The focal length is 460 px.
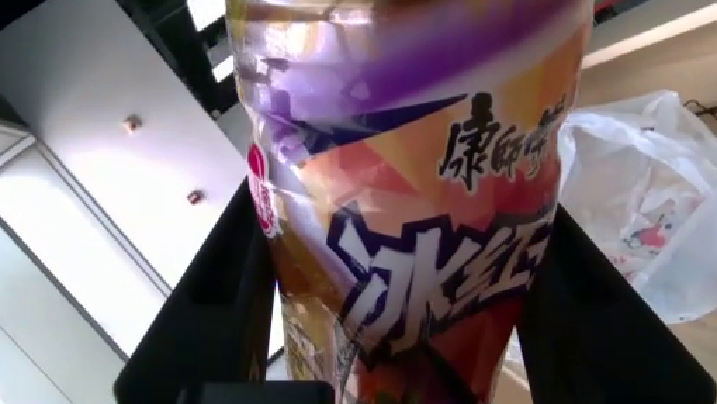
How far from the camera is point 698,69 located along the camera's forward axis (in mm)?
596

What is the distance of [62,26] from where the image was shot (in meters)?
2.460

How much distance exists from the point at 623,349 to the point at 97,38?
301.6 cm

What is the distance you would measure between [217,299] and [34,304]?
6.737 ft

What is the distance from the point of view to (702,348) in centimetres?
35.3

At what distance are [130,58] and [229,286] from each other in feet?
9.522

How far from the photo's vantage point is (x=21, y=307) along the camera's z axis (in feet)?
5.550

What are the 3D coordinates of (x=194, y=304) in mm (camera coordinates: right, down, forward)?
(-28, 18, 79)

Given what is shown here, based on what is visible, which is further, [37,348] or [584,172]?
[37,348]

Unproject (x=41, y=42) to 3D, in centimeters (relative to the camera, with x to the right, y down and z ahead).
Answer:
(-174.8, -87.5, 244.1)

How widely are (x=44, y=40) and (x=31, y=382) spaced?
5.935 ft

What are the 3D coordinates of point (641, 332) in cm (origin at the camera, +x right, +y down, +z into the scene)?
(4.6, 2.1, 7.6)

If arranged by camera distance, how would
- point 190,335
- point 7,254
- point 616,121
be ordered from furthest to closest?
point 7,254 → point 616,121 → point 190,335

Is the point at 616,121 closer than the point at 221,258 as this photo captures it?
No

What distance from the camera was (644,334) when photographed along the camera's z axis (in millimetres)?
76

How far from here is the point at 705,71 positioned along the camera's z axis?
1.938 ft

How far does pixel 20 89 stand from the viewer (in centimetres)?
242.9

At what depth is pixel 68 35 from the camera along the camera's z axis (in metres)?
2.468

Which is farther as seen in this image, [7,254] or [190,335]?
[7,254]

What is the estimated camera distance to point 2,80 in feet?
7.898

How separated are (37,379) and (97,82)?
159.1cm

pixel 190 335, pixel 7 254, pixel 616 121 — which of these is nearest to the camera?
pixel 190 335

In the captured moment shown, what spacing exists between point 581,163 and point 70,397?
77.22 inches
